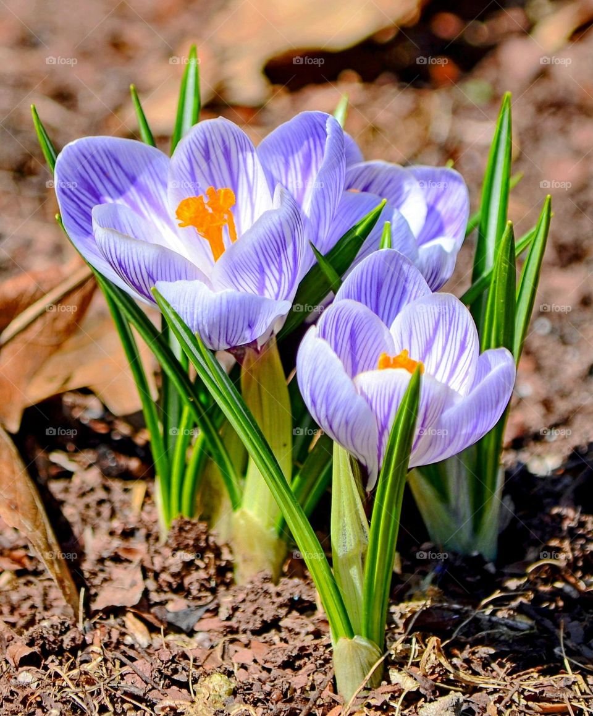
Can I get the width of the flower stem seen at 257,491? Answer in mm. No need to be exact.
9

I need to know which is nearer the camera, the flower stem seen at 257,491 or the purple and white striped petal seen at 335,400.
purple and white striped petal

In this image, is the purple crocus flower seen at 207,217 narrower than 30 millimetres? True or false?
False

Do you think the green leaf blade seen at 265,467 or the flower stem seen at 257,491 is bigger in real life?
green leaf blade

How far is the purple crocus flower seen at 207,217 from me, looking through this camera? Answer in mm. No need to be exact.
242

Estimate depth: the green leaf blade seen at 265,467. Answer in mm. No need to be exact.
227

